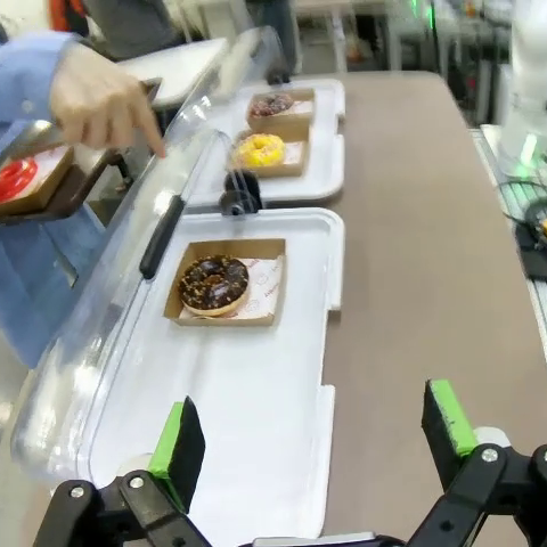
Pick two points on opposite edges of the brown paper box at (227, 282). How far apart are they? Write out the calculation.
Physical size ≈ 14.9 cm
Edges: (172, 282), (285, 282)
Size in the image = 285 − 172 = 113 px
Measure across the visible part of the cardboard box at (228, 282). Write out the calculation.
Physical size ≈ 14.7 cm
Edges: (172, 282), (284, 282)
Size in the image = 284 − 172 = 112 px
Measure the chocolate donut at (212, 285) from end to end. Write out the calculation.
Physical size ≈ 9.1 cm
Edges: (178, 286), (247, 286)
Size in the image = 247 − 178 = 69 px
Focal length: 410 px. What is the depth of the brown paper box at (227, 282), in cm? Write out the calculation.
Distance = focal length × physical size / size in the image = 410 × 14.9 / 113 = 54.1 cm
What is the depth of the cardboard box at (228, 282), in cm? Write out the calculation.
Distance = focal length × physical size / size in the image = 410 × 14.7 / 112 = 53.8 cm
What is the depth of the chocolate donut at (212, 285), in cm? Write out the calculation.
Distance = focal length × physical size / size in the image = 410 × 9.1 / 69 = 54.1 cm
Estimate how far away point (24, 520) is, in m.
0.371
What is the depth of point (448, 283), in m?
0.501
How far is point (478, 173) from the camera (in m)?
0.634
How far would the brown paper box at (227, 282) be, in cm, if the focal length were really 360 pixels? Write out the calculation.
Distance = focal length × physical size / size in the image = 360 × 14.9 / 113 = 47.5 cm
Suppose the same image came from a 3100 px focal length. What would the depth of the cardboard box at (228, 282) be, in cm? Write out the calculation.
Distance = focal length × physical size / size in the image = 3100 × 14.7 / 112 = 406.9 cm
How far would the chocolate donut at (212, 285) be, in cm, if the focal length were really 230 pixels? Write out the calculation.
Distance = focal length × physical size / size in the image = 230 × 9.1 / 69 = 30.3 cm
